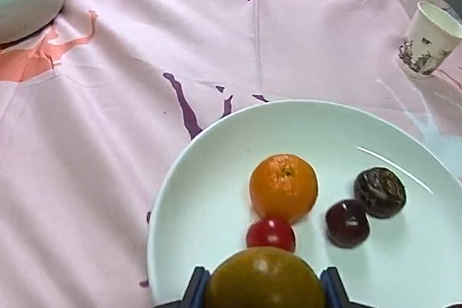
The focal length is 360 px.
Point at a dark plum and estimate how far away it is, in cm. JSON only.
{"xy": [347, 222], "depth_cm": 23.7}
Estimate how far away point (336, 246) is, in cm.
24.9
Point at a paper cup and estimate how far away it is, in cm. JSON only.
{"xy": [432, 47], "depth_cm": 36.8}
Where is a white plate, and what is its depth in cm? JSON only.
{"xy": [432, 274], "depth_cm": 25.1}
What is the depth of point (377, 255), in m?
0.25
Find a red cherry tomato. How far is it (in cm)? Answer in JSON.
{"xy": [271, 233], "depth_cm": 21.3}
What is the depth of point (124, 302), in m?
0.20
